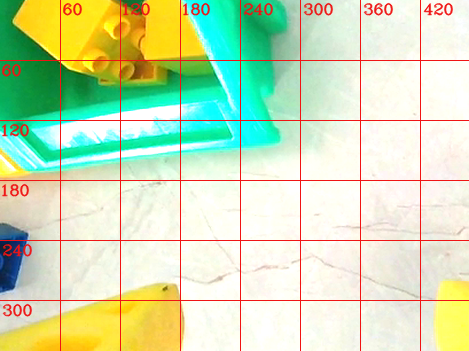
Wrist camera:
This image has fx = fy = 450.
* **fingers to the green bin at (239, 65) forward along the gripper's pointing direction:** 7 cm
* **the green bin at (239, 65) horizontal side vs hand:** left
